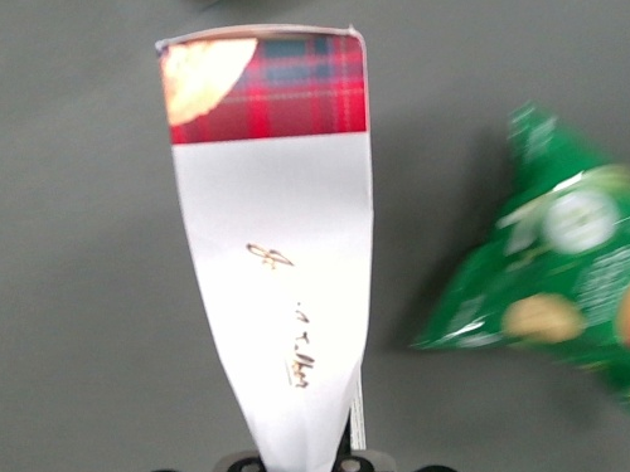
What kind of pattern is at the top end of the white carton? It has a red and blue plaid, tartan-style pattern.
How much distance separates the camera from the point at (497, 470)? [millimeters] approximately 354 mm
How far is the box at (277, 247) from me, looking through this camera? [millimeters] approximately 107 mm
Measure the box at (277, 247) to the point at (432, 453), straight line. [millimeters] approximately 310 mm
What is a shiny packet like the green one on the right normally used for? A packet like that is normally used to hold snack food and keep it fresh.
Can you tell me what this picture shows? It shows a mostly white box with a plaid end in front of the camera, with a blurry green packet to the right on a plain grey surface.
